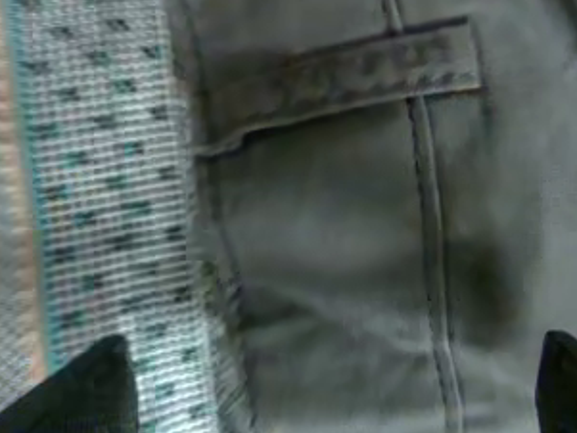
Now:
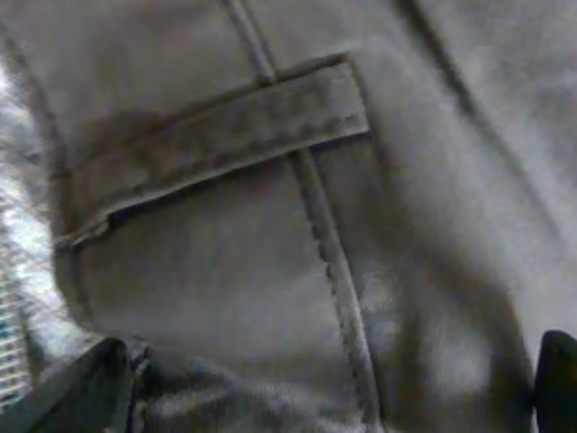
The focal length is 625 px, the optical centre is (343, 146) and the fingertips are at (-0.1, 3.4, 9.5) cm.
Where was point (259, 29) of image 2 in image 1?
out of view
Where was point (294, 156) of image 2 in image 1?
[410, 101]
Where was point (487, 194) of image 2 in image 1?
out of view
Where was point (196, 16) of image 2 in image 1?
out of view
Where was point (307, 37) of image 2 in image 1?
out of view
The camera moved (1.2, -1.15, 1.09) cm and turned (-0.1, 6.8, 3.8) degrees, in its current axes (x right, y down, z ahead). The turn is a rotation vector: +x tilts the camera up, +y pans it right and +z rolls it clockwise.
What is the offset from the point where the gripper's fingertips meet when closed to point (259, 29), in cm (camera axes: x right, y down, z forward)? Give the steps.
Match in image 1: out of view, so can't triangulate
Depth by eye ≈ 11.1 cm
Right of the camera = (x - centre x) · depth / focal length = (259 - 343) · 11.1 / 625 = -1.5 cm
Down from the camera = (y - centre y) · depth / focal length = (29 - 146) · 11.1 / 625 = -2.1 cm
Offset = (right, down, depth) - fingertips = (-1.5, -2.1, 11.1) - (-0.1, 3.4, 9.5) = (-1.4, -5.5, 1.6) cm
Would closing now pinch that exact spot? no
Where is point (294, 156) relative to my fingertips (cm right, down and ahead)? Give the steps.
Match in image 1: (410, 101)
Lens distortion: small
Without the rotation = (410, 101) rotated by (0.1, -6.8, -3.8) degrees = (332, 98)
Disparity in y = 98 - 156 = -58 px
Pixels from centre = 98 - 146 = -48 px
Depth = (focal length · move down - pixels from centre · move ahead) / disparity = (625 · (-1.15) - (-48) · 1.09) / (-58) = (-718.75 - (-52.32)) / (-58) = -666.43 / (-58) = 11.5 cm
Right of the camera = (x - centre x) · depth / focal length = (294 - 343) · 11.5 / 625 = -0.9 cm
Down from the camera = (y - centre y) · depth / focal length = (156 - 146) · 11.5 / 625 = 0.2 cm
Offset = (right, down, depth) - fingertips = (-0.9, 0.2, 11.5) - (-0.1, 3.4, 9.5) = (-0.8, -3.2, 2.0) cm
Would closing now pinch that exact spot? no
